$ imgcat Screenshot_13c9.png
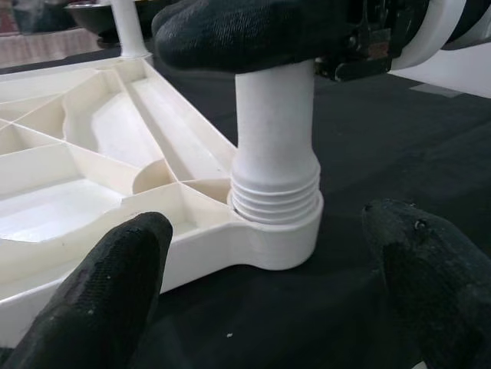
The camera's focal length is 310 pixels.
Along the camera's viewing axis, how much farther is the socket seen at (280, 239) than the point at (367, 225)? 3.2 inches
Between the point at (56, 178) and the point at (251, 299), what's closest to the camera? the point at (251, 299)
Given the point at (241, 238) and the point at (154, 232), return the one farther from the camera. the point at (241, 238)
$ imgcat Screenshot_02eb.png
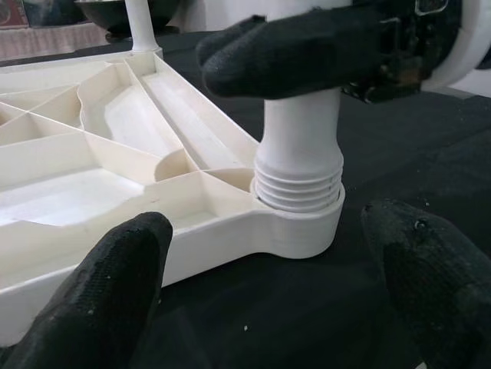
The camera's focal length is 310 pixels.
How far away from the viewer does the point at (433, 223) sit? 3.0 inches
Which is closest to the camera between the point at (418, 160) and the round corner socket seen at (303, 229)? the round corner socket seen at (303, 229)
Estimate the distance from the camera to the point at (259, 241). 7.4 inches
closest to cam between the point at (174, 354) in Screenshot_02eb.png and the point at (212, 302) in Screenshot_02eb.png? the point at (174, 354) in Screenshot_02eb.png
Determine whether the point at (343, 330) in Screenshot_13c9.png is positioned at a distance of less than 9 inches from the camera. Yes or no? yes
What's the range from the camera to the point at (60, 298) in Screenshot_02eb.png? 2.4 inches
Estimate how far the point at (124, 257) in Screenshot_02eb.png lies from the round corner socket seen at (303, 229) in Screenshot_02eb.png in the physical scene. 4.8 inches
